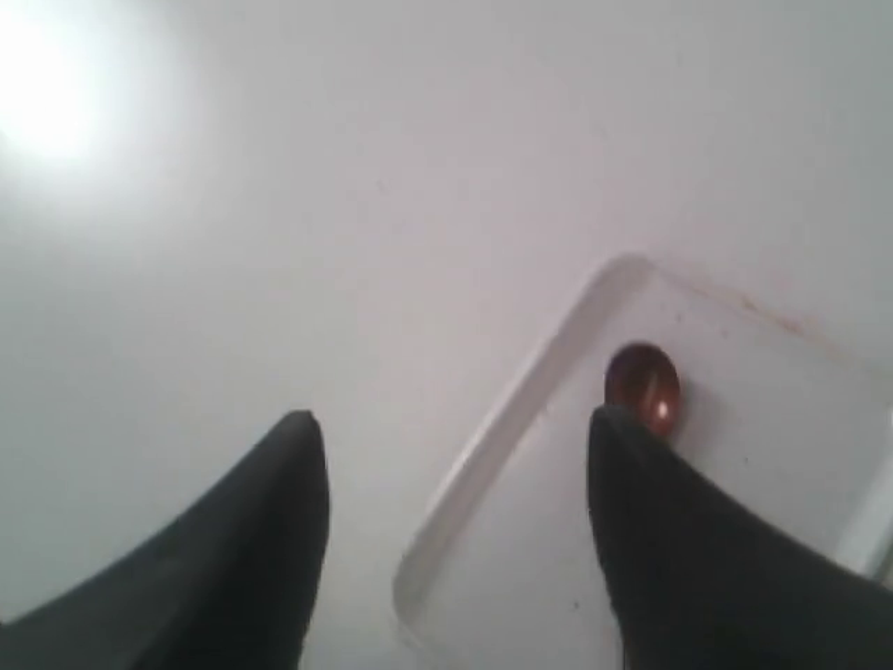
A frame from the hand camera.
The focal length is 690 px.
> Would a rule saying the gripper must be to the right of the spoon at 643,384, in the camera's view, be satisfied?
1) yes
2) no
2
> Would you need to subtract from the spoon at 643,384's x-coordinate to reach the centre's x?
1) yes
2) no
1
